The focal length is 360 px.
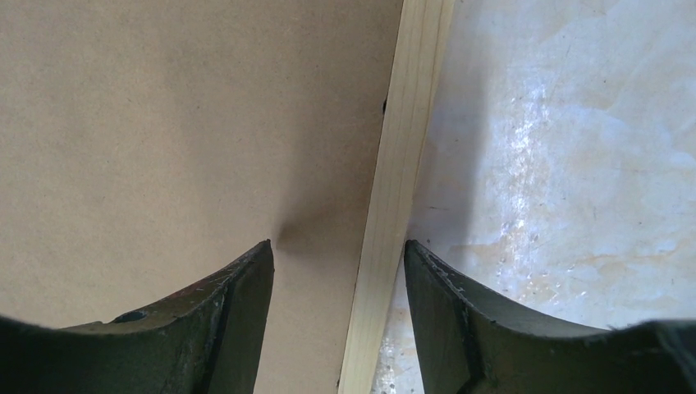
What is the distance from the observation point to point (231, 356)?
0.093 metres

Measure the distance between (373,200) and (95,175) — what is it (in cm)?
13.8

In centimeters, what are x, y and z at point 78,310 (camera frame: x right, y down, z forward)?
(-15.9, 6.6, 20.7)

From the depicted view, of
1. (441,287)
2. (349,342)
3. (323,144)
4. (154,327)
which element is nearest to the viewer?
(154,327)

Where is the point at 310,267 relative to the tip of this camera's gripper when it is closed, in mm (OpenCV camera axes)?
(-14, 11, 16)

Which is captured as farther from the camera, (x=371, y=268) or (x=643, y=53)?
(x=371, y=268)

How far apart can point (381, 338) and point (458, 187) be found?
0.082 metres

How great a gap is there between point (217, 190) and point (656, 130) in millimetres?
170

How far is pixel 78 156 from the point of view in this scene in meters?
0.172

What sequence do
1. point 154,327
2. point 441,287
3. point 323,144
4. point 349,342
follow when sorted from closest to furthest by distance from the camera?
point 154,327 → point 441,287 → point 323,144 → point 349,342

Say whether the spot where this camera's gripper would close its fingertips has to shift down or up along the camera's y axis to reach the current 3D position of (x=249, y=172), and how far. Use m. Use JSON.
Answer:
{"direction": "up", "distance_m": 0.032}

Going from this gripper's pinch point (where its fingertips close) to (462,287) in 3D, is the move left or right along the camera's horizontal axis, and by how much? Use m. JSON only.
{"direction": "right", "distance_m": 0.034}

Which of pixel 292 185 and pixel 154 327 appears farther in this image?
pixel 292 185

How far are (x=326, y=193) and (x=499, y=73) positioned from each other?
8.0 cm

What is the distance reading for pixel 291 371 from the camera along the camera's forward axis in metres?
0.189

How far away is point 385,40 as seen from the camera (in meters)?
0.126

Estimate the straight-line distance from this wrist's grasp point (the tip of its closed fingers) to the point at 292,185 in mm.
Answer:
34

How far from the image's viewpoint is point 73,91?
0.160 meters

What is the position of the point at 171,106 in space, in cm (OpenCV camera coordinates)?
(-7.7, -4.0, 15.3)

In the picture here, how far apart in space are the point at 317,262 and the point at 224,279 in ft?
0.221

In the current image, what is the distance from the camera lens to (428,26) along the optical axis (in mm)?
120

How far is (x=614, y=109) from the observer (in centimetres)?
11.7

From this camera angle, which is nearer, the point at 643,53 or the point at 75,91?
the point at 643,53

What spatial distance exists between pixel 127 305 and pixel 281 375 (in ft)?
0.310

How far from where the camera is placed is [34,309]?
215mm

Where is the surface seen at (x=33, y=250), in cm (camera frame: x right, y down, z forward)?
(-18.0, 2.9, 20.1)

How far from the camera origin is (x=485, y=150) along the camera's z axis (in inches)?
5.14
